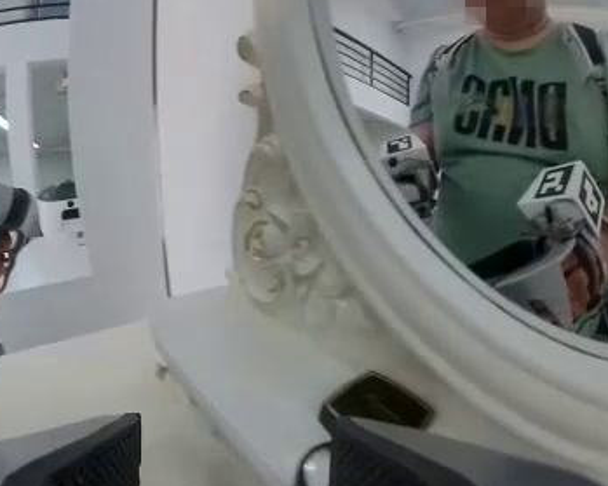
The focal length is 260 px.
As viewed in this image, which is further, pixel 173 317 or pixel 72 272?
pixel 72 272

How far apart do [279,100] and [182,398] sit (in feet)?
1.103

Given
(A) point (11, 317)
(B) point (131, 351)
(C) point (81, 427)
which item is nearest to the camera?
(C) point (81, 427)

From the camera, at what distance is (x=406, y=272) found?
0.567 feet

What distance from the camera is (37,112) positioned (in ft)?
6.551

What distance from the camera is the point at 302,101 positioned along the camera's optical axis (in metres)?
0.219

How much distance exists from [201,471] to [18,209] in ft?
0.879

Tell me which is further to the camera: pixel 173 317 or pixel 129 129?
pixel 129 129

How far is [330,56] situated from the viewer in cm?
23.2

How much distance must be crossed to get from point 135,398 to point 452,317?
343 millimetres

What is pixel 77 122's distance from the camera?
0.532 m

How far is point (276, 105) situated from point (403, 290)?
195 millimetres

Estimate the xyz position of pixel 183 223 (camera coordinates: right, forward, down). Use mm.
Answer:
(-368, 765, -70)

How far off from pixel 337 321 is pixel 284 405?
0.089 m

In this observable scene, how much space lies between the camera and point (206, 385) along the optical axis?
0.186m

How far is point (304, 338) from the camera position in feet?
0.894

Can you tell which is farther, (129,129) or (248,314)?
(129,129)

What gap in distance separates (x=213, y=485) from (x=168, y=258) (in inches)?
28.55

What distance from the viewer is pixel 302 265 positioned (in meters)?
0.262

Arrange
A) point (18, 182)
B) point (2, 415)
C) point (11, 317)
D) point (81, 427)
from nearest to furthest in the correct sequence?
1. point (81, 427)
2. point (2, 415)
3. point (11, 317)
4. point (18, 182)

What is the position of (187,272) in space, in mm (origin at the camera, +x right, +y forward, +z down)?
(-386, 813, 92)

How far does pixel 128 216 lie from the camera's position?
670 millimetres

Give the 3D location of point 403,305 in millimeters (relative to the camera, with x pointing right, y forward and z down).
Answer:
(67, 174, 39)
